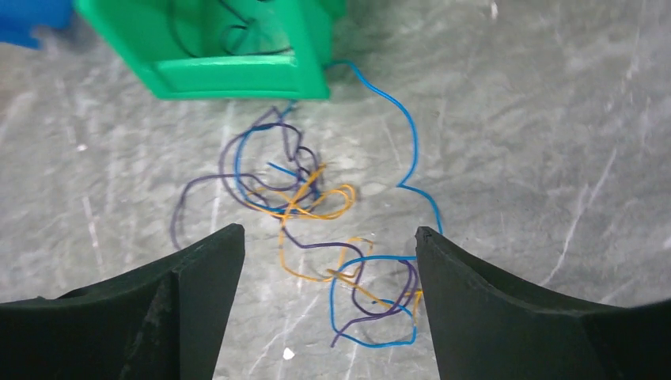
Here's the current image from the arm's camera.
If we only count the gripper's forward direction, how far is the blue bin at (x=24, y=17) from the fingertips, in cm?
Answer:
17.1 cm
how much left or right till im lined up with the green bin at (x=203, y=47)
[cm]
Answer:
9.2 cm to the left
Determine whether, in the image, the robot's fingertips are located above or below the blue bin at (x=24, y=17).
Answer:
Below
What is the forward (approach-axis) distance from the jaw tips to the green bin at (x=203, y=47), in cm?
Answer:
14.8 cm
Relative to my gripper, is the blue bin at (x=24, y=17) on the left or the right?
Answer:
Left
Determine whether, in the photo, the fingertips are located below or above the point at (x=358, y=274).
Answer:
Above
